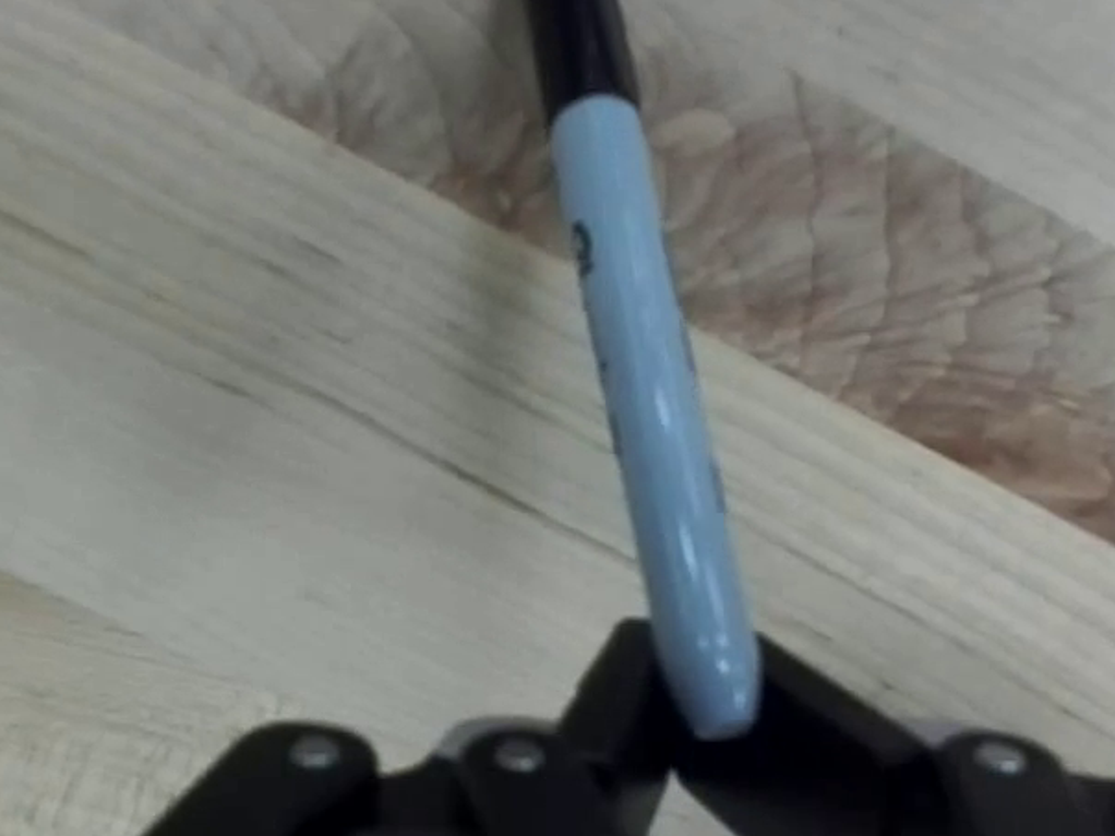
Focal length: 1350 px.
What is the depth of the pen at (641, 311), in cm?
16.1
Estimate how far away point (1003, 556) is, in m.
0.229
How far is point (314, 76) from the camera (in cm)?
21.0
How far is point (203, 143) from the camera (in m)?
0.211
